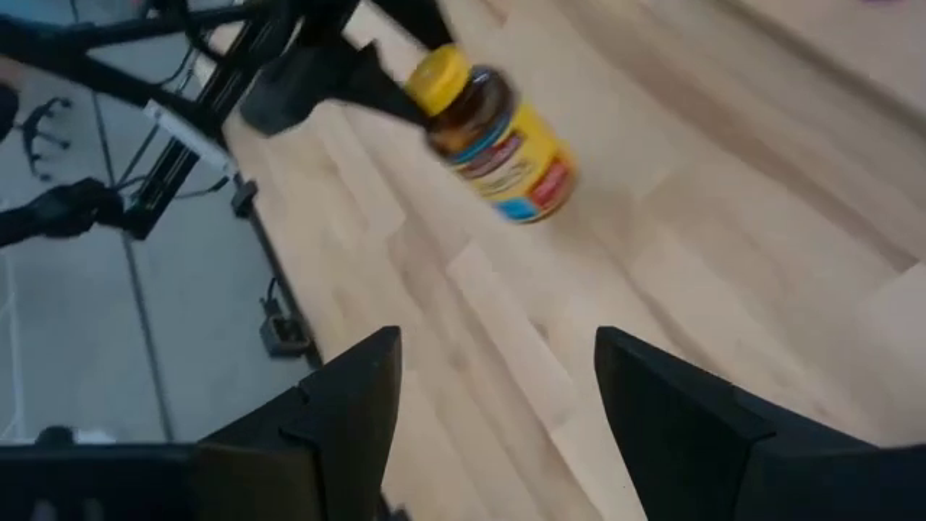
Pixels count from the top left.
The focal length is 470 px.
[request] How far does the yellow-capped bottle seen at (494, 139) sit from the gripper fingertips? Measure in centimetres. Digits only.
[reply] 21.9
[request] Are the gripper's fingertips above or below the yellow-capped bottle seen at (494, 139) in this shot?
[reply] below
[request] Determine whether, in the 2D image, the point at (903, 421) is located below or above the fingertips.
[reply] below
